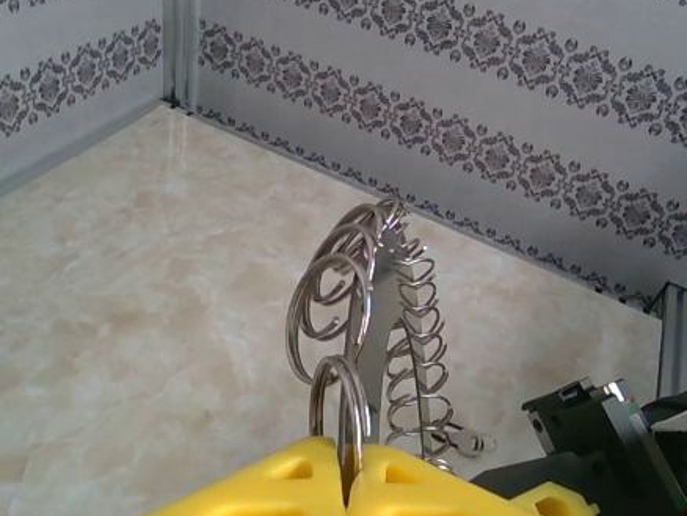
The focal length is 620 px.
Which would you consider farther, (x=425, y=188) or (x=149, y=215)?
(x=425, y=188)

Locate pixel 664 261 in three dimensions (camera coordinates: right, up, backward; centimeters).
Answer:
(39.1, -0.4, -74.9)

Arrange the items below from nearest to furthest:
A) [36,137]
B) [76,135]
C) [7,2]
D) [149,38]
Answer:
[7,2]
[36,137]
[76,135]
[149,38]

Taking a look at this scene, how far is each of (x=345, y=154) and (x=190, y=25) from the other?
0.283 meters

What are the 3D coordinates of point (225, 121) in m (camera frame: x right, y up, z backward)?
(-0.180, 0.208, -0.936)

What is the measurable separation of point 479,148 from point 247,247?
322 mm

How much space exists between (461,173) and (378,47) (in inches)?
7.57

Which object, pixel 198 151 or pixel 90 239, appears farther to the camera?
pixel 198 151

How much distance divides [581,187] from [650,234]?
0.325 feet

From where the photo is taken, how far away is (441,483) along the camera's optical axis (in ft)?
0.253

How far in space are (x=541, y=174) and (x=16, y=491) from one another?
638 mm

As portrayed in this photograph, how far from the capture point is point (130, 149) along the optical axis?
775 mm

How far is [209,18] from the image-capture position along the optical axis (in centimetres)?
85.2

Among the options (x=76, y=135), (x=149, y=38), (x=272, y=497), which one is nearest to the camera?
(x=272, y=497)

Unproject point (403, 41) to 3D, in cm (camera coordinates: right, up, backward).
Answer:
(7.4, 26.4, -74.7)

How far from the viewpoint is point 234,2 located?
2.692 feet

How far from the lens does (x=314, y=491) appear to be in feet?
0.245

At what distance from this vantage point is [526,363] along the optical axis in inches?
24.50

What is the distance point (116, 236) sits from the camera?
653mm

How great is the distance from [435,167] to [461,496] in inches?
30.32

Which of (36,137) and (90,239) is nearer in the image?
(90,239)

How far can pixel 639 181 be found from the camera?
0.711m

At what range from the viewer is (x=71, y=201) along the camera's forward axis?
2.237ft
